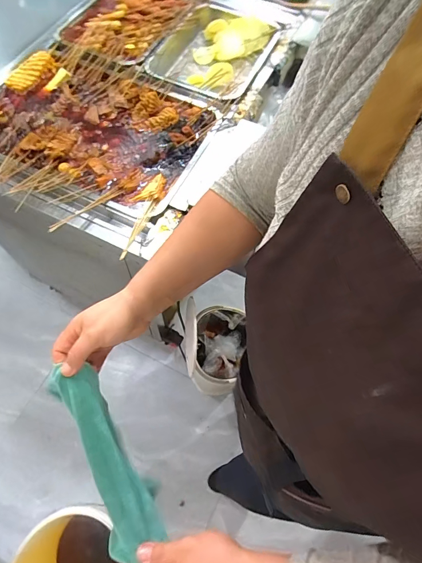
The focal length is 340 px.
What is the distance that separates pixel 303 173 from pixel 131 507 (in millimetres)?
402

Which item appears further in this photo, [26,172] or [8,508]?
[8,508]

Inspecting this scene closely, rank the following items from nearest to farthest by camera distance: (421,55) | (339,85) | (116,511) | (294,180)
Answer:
(421,55), (339,85), (294,180), (116,511)

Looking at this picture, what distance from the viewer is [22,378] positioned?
53.81 inches

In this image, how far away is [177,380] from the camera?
1.390m

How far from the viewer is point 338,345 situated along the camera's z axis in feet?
0.755

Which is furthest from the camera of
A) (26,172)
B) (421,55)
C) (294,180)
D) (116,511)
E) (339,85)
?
(26,172)

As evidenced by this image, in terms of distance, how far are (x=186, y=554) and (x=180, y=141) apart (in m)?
0.817

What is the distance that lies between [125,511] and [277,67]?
1135 mm

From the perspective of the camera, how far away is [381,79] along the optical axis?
199mm

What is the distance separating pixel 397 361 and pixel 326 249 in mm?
85

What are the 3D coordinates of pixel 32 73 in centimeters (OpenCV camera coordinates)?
(-49.8, -58.1, 95.6)

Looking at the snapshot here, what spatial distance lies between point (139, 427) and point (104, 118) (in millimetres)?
1063

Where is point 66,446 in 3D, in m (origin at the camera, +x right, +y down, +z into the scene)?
(-0.553, 0.630, 1.277)

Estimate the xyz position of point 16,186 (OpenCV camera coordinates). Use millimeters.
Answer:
(-426, -206, 744)

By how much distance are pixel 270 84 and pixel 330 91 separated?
927mm

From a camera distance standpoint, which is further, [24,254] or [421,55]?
[24,254]

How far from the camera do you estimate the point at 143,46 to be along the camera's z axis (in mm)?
989

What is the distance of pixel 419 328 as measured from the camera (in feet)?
0.575

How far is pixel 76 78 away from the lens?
946mm

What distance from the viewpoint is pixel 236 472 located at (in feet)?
3.499

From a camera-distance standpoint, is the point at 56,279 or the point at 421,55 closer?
the point at 421,55

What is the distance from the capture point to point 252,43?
1.067 meters
